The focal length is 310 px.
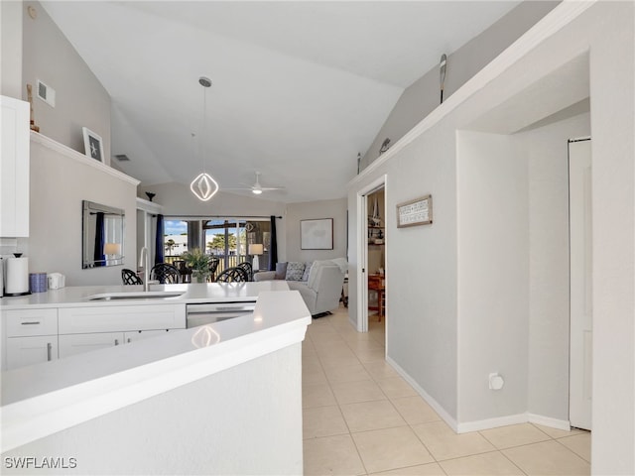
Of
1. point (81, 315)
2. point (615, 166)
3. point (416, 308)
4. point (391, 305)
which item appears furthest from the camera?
point (391, 305)

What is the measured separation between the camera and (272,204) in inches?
331

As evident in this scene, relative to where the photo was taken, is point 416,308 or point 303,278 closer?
point 416,308

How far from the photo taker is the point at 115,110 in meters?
4.73

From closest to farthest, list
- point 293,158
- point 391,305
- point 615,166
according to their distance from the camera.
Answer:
point 615,166
point 391,305
point 293,158

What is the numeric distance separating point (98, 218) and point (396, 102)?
367 cm

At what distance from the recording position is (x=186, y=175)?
290 inches

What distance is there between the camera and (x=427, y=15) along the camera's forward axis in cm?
212

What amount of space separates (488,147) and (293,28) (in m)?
1.80

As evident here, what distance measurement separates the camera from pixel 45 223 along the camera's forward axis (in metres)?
2.79

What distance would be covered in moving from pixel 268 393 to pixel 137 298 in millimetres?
1680

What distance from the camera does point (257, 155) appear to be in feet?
18.0

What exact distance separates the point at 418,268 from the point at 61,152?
3.49 m

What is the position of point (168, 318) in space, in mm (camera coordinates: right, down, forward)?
(-976, 529, 2037)

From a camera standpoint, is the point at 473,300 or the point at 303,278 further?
the point at 303,278

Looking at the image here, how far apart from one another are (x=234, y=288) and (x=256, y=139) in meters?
3.12

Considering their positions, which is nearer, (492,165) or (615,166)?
(615,166)

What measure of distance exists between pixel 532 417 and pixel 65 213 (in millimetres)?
4359

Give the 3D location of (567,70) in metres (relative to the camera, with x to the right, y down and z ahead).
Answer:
(1.12, -0.75, 1.40)

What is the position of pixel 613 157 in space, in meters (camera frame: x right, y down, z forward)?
(1.08, -0.30, 1.14)

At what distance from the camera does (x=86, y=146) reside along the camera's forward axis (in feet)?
11.6

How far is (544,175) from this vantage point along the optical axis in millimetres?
2221

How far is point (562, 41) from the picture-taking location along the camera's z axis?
4.46ft
